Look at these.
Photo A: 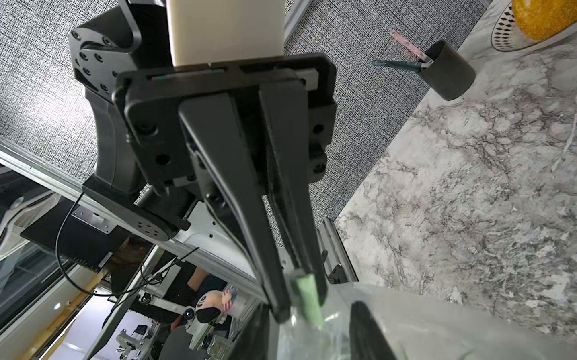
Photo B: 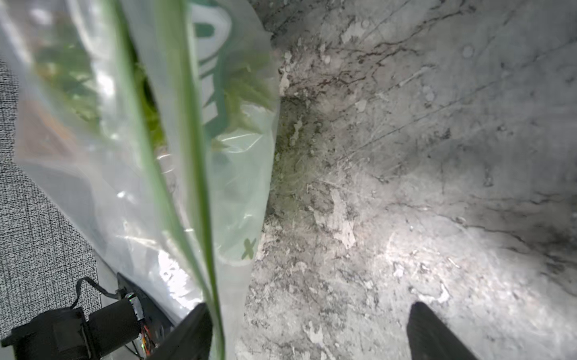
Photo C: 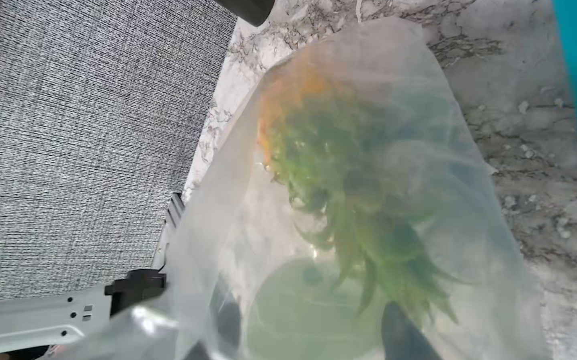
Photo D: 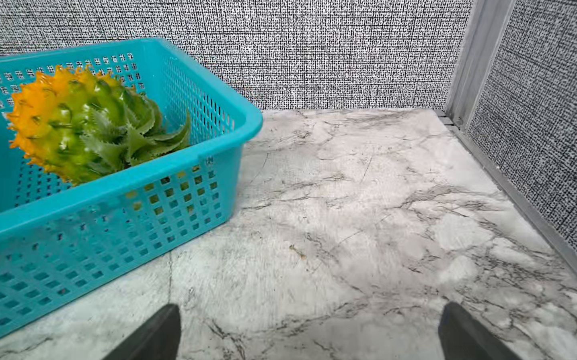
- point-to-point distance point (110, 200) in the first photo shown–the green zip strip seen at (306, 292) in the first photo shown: 14.8 inches.
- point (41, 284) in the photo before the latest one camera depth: 26.5 inches.
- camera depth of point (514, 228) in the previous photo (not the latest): 7.0 inches.
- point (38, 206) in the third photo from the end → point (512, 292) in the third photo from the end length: 32.3 inches.
